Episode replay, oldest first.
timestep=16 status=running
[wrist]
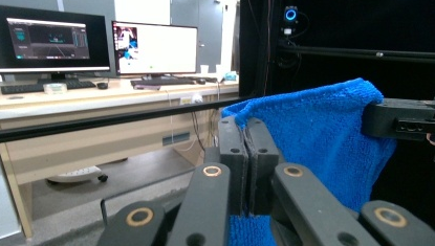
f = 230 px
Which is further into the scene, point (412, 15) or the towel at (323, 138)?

Point (412, 15)

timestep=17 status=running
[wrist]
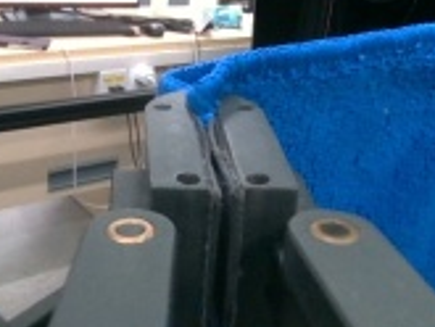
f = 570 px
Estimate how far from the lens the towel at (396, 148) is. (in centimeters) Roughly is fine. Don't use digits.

Seventeen centimetres

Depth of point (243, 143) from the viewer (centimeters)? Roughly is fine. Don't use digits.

Nine centimetres

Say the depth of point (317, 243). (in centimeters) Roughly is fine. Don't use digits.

Seven centimetres

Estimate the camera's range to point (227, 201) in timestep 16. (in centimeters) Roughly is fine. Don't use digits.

Six centimetres

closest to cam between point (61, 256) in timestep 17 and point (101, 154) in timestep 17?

Point (101, 154) in timestep 17

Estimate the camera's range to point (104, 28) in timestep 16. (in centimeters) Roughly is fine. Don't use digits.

One hundred forty-eight centimetres

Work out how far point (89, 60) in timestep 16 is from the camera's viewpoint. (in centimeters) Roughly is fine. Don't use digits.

One hundred forty-eight centimetres

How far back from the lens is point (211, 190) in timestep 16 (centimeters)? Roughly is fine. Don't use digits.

Six centimetres

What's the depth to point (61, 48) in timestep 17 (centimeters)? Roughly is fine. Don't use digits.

One hundred thirty-eight centimetres

